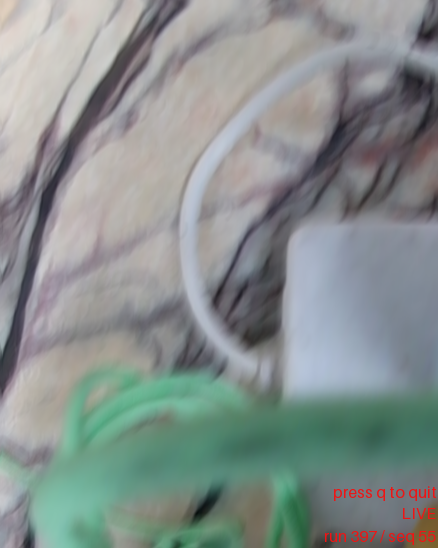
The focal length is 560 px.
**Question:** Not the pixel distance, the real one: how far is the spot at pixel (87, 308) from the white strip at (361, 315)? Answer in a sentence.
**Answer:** Measured point to point, the spot at pixel (87, 308) and the white strip at (361, 315) are 11.0 cm apart.

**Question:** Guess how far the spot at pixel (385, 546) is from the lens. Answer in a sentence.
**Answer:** The spot at pixel (385, 546) appears at a camera distance of 14.4 cm.

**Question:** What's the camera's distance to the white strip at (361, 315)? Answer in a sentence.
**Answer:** The distance between the camera and the white strip at (361, 315) comes out to 12.8 cm.

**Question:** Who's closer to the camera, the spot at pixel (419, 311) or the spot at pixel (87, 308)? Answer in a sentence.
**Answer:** Out of the spot at pixel (419, 311) and the spot at pixel (87, 308), closest to the camera is the spot at pixel (419, 311).

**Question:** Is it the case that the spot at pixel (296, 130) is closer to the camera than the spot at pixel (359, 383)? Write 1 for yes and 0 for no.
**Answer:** 0

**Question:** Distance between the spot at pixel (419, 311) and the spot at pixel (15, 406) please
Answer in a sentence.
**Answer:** Going straight from the spot at pixel (419, 311) to the spot at pixel (15, 406) covers 16.3 cm.

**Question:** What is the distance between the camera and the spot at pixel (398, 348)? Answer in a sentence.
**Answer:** The depth at the spot at pixel (398, 348) is 12.3 cm.

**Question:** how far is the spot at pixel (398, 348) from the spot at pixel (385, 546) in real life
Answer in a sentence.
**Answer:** A straight line from the spot at pixel (385, 546) to the spot at pixel (398, 348) would be 6.6 cm long.

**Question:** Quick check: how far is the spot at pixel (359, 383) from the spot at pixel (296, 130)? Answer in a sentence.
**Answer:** Going straight from the spot at pixel (359, 383) to the spot at pixel (296, 130) covers 8.9 cm.

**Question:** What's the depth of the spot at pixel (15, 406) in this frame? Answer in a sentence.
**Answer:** The spot at pixel (15, 406) lies at roughly 21.3 cm from the camera.

